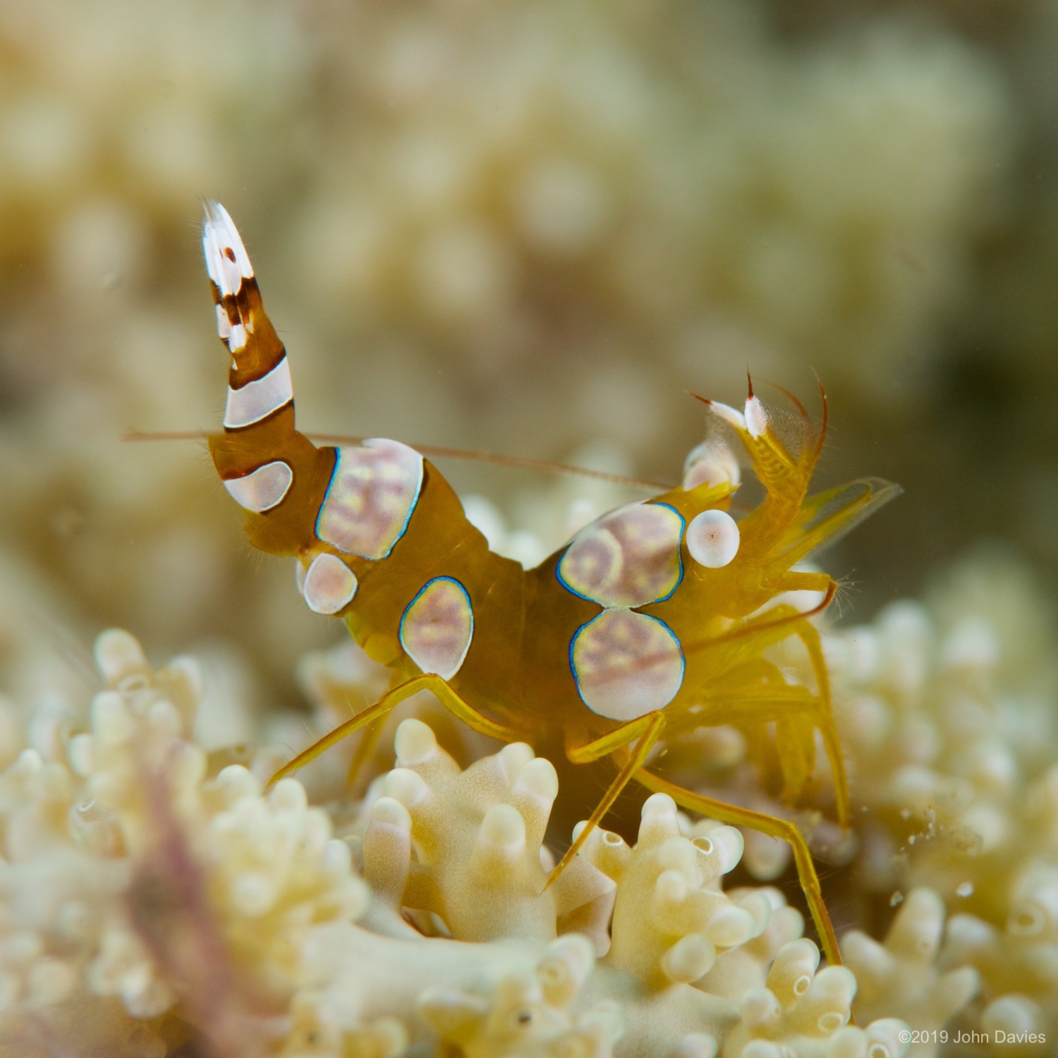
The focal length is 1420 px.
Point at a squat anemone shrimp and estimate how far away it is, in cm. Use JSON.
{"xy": [568, 615], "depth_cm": 3.0}
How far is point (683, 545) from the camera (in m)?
0.030
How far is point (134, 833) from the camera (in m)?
0.023
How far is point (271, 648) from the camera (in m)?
0.041
